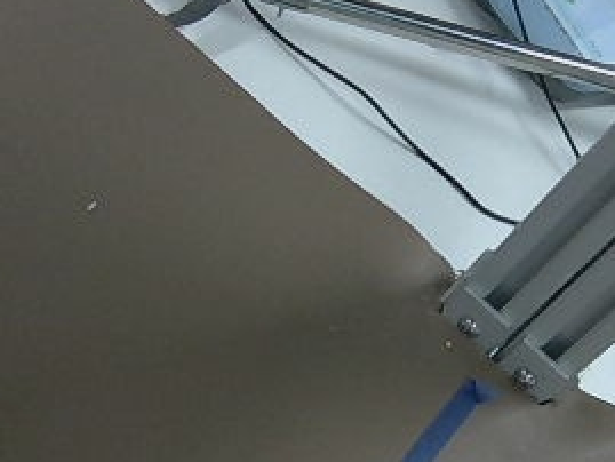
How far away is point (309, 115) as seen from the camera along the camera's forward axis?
2.250 feet

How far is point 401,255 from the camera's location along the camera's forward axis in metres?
0.481

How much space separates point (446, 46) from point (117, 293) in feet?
1.319

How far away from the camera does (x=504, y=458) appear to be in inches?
17.09

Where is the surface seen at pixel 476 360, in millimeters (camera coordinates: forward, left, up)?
(458, -74, -56)

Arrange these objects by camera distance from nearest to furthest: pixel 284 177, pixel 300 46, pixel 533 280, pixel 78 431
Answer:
pixel 78 431, pixel 533 280, pixel 284 177, pixel 300 46

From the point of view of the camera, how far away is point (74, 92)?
458 mm

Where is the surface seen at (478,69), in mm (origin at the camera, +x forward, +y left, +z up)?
(802, -130, 123)

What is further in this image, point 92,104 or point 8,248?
point 92,104

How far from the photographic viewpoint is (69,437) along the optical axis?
36.5cm

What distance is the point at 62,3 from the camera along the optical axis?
48.8cm

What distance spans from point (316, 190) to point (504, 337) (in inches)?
4.24

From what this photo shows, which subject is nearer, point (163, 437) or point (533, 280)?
point (163, 437)

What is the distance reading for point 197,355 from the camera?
0.405 meters

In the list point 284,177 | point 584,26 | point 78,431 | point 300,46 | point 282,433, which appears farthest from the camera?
point 584,26

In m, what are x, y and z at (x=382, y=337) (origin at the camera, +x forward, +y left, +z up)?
(0.448, -0.032, -0.045)

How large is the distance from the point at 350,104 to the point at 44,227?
0.336 meters

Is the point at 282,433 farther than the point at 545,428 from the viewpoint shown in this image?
No

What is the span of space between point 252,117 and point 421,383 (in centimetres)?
14.7

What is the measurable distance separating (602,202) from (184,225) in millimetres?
168

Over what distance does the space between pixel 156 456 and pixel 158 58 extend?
0.197 m

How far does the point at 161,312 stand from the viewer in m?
0.409

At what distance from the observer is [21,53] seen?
0.459m
